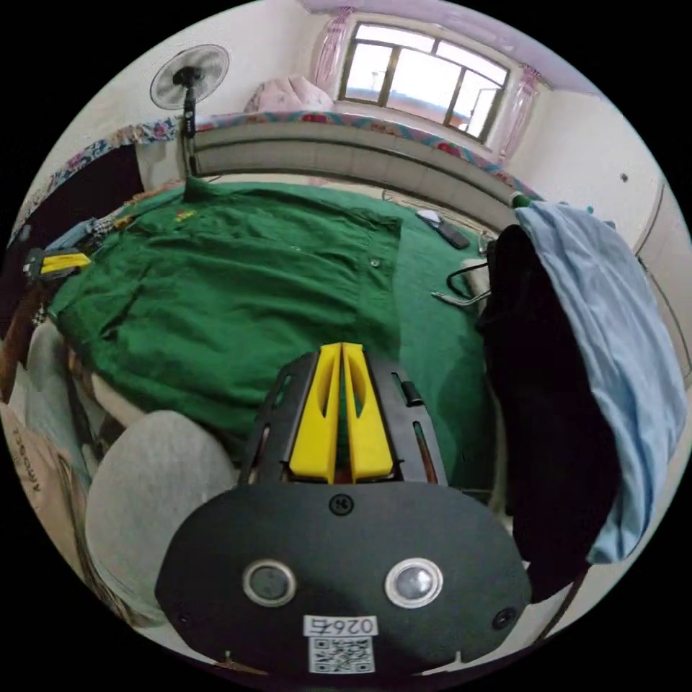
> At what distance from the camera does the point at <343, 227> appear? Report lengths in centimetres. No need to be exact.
approximately 43cm
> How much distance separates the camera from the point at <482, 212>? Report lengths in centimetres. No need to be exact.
approximately 109cm
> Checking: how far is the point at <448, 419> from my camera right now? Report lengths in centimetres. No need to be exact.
approximately 25cm
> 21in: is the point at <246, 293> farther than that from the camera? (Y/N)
N
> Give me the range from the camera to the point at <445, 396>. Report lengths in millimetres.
approximately 263mm
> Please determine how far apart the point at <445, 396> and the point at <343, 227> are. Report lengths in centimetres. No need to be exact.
approximately 42cm
